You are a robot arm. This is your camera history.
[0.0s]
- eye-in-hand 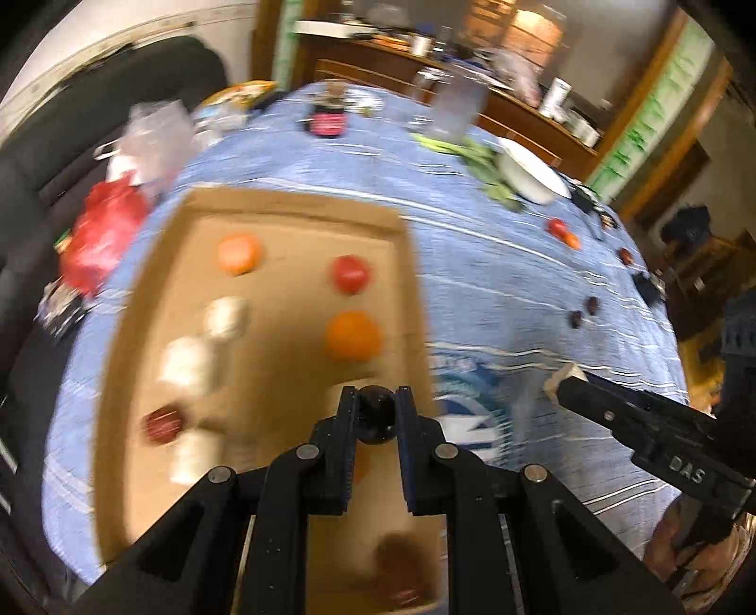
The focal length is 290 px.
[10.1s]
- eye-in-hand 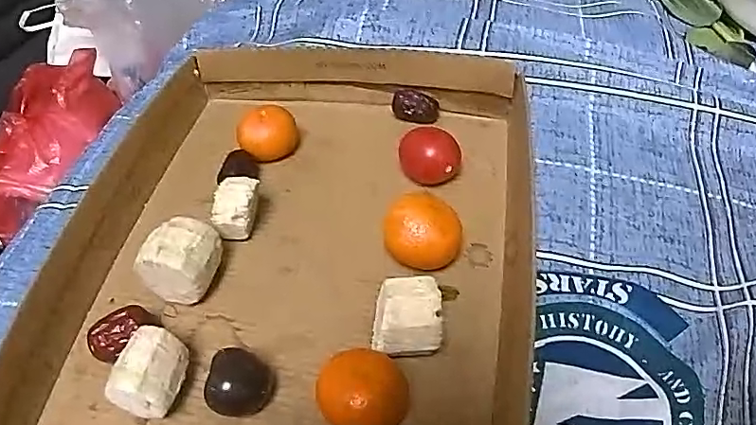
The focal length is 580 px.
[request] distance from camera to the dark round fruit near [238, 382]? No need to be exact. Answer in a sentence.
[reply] The depth is 22 cm.
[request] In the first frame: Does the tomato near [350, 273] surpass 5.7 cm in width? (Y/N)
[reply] N
